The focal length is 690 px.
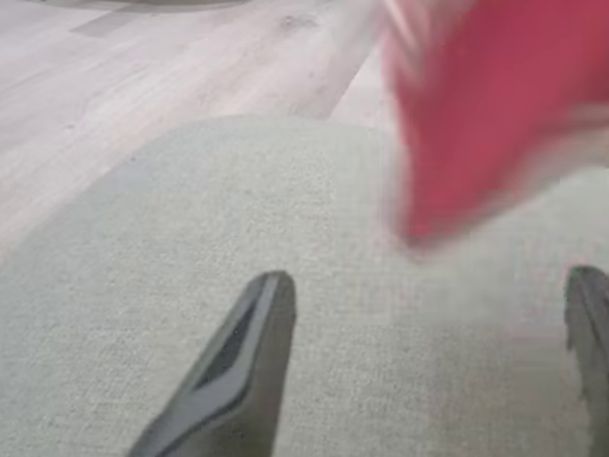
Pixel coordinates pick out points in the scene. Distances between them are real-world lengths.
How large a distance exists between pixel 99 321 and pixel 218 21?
5.544 feet

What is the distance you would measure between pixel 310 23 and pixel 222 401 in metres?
2.01

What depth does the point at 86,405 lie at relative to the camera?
29.0 centimetres

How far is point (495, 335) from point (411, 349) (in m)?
0.04

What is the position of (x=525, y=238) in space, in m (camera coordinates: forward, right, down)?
(0.389, 0.128, 0.006)

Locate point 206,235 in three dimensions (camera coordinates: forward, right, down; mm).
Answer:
(393, -52, 3)

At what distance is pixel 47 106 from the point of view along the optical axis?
4.496 feet

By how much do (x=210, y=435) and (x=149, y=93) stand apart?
144.7 centimetres

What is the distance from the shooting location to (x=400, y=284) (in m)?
0.35

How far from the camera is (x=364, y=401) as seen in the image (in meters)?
0.29

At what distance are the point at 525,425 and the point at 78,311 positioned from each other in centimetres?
20.9

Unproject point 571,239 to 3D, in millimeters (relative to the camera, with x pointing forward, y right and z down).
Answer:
(391, 158, 7)

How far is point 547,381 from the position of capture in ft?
0.96

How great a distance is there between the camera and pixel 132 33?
68.96 inches

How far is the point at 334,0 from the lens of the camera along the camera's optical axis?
221.8 centimetres

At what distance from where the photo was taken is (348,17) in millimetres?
2064

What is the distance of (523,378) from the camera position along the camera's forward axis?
0.29 m

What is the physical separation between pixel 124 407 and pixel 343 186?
0.21 meters
